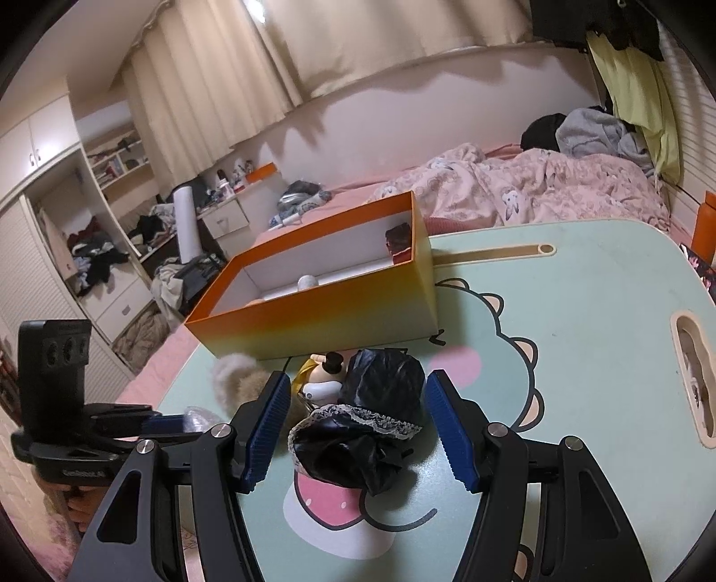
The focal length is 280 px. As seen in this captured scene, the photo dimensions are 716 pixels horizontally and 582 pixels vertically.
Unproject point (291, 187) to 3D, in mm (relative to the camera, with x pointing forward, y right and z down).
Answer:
(1480, -394, -678)

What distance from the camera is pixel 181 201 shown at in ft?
4.814

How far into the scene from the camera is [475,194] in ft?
1.753

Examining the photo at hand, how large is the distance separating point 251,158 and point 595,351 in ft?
5.971

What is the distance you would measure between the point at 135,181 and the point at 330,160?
175.4 cm

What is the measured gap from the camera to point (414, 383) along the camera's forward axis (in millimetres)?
142

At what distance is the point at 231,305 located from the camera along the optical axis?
12.60 inches

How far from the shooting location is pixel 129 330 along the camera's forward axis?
1.442 metres

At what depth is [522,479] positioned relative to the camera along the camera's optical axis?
0.051 meters

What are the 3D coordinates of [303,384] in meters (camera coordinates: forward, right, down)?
(0.163, -0.034, 0.049)

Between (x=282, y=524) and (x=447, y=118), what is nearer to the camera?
(x=282, y=524)

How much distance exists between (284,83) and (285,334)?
1.429 meters

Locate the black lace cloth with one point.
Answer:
[372, 430]

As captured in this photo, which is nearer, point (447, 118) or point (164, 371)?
point (164, 371)

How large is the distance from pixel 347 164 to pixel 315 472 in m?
1.466

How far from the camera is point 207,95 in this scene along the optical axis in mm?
1157

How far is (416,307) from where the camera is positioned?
18.4 cm

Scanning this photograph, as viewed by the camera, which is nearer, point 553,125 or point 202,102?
point 553,125
